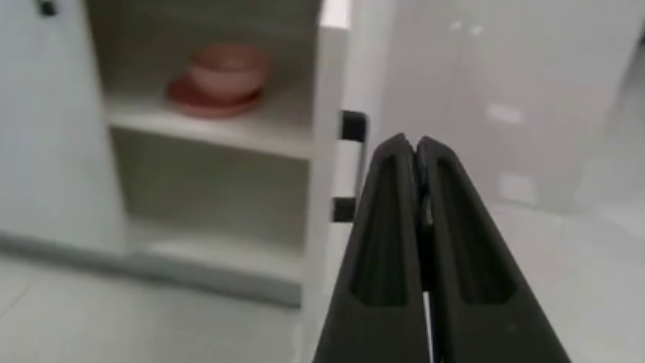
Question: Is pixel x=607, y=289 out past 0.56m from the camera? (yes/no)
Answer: Yes

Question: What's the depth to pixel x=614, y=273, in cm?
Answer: 115.1cm

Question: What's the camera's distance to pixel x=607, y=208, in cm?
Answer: 133.9cm

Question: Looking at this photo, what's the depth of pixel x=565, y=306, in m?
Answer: 1.078m

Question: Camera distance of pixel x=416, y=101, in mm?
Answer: 1346mm

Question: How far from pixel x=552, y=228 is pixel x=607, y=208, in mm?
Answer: 207mm

